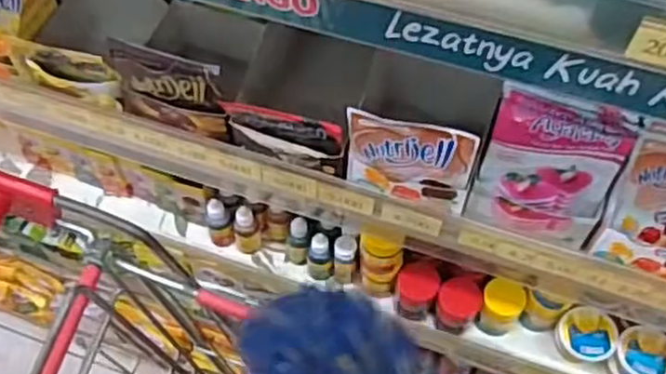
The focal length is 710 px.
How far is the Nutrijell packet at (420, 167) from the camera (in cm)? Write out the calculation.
Edges: (347, 136), (475, 169)
Real size ≈ 10.3 cm
Apparent size = √((475 - 347)² + (169 - 136)²) = 132 px
Depth = focal length × real size / apparent size = 710 × 10.3 / 132 = 55.4 cm
